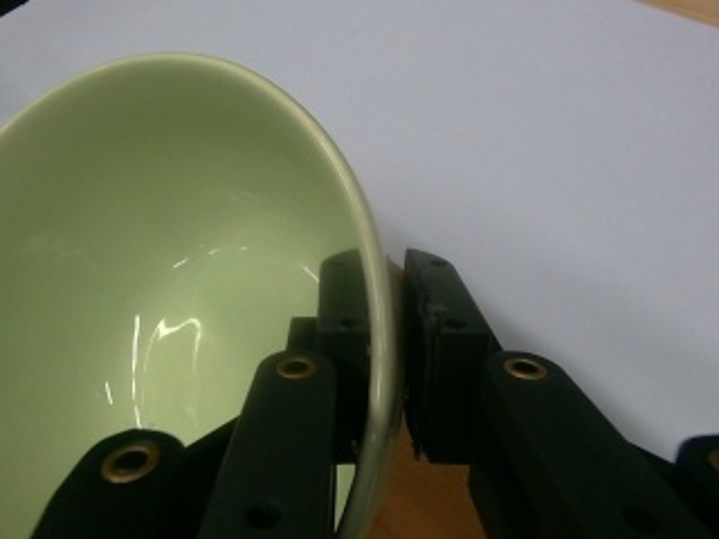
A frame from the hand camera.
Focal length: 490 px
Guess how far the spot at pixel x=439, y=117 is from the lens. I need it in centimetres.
27.4 cm
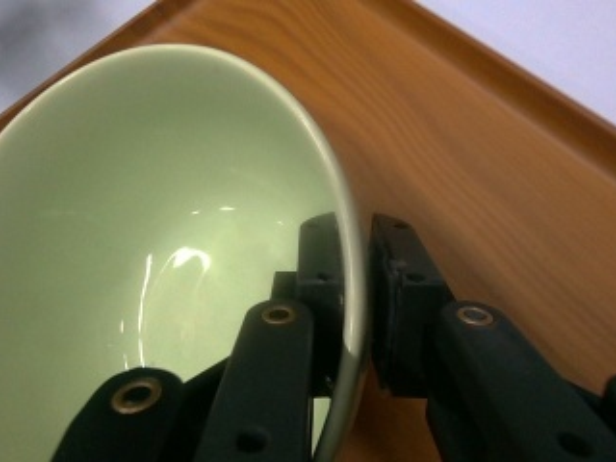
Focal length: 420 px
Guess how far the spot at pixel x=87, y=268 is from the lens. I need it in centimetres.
16.7 cm
